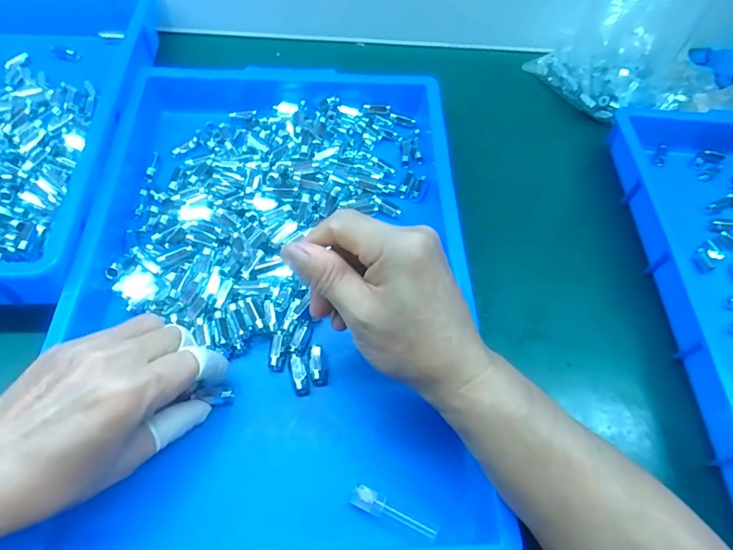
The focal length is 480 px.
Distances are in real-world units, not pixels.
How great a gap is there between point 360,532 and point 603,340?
9.59 inches

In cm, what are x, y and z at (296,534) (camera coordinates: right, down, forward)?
(-4.3, 16.1, 29.8)

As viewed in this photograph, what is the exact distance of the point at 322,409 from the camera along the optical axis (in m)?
0.340

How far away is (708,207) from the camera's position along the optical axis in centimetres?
44.8

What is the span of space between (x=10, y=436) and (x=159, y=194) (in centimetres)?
23.9

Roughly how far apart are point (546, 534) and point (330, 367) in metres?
0.173

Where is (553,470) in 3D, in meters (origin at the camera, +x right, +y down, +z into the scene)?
(0.097, 0.102, 0.246)

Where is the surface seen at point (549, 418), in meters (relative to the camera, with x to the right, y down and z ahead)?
(0.100, 0.078, 0.258)

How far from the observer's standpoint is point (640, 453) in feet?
1.110

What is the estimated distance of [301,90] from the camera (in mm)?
483

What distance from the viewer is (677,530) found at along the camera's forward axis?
0.788 feet

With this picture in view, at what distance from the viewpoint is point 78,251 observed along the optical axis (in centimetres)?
34.6

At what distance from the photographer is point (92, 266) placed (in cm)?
35.3

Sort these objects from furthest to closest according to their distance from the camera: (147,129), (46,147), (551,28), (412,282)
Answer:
(551,28) → (147,129) → (46,147) → (412,282)

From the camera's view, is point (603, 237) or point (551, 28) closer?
point (603, 237)

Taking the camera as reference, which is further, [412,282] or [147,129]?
[147,129]

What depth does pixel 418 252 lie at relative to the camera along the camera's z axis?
0.827 feet

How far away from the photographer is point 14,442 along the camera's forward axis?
0.237m

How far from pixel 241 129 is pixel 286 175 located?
0.085 metres

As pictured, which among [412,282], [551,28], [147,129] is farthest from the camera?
[551,28]

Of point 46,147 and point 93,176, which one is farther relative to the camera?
point 46,147

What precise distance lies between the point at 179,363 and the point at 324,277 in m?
0.099

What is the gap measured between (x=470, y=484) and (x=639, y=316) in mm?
216
